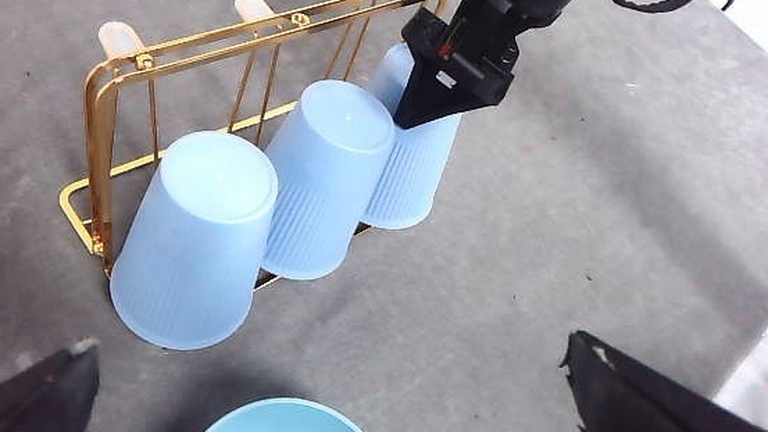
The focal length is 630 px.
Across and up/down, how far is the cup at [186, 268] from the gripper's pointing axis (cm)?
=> 7.3 to the left, 6.7 down
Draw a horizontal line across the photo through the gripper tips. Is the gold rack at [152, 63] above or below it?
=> above
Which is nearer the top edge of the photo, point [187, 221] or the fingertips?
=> point [187, 221]
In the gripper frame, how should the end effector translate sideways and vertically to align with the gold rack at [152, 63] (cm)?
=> 8.6 to the left, 2.9 up
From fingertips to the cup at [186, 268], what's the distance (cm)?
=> 19.9
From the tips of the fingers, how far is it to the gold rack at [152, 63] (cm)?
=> 21.3
